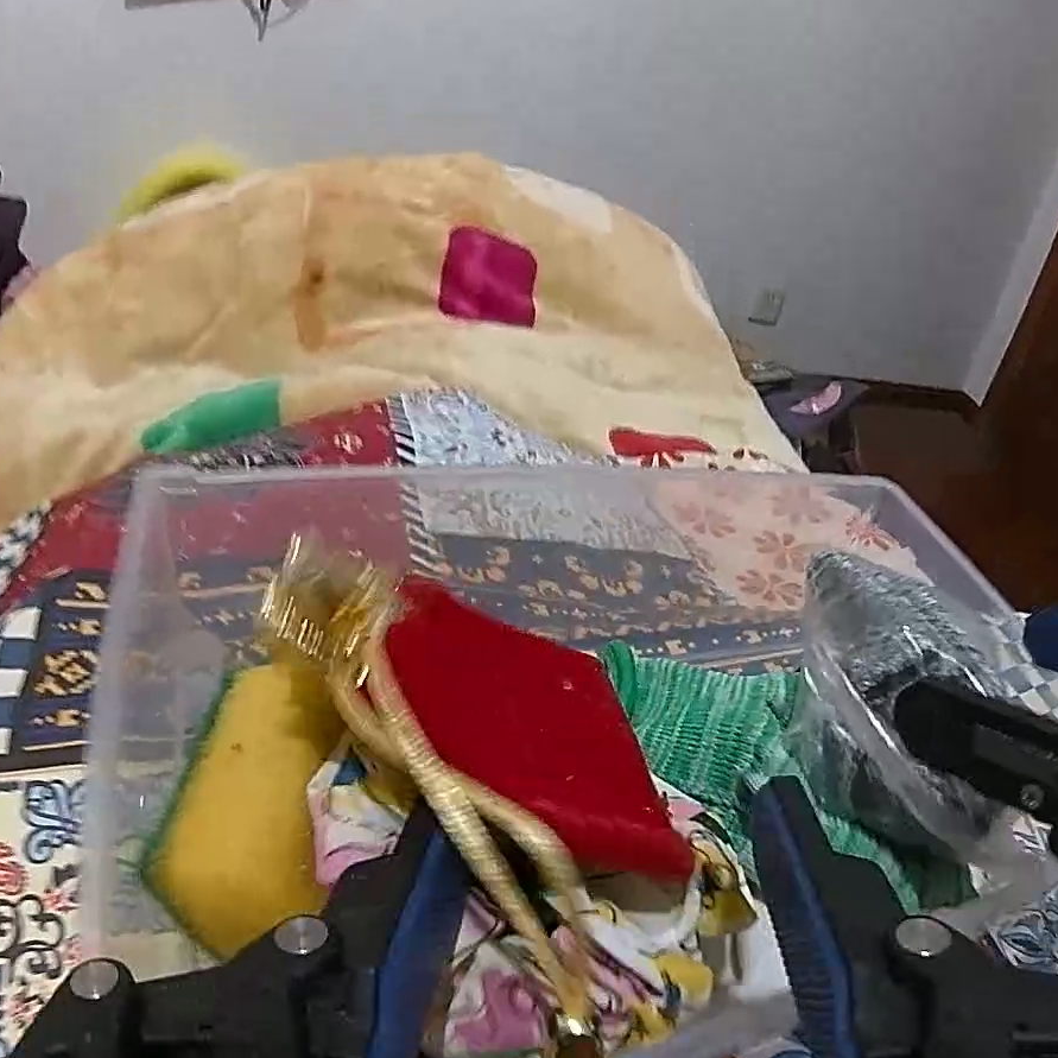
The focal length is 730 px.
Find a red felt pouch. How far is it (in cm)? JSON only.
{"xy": [518, 710], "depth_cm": 13.2}
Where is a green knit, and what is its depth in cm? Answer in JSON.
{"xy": [709, 733], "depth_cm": 16.9}
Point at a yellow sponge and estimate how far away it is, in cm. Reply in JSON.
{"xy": [234, 861], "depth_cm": 10.8}
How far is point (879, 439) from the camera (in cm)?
183.4
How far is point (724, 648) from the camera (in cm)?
28.1
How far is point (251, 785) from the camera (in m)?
0.120
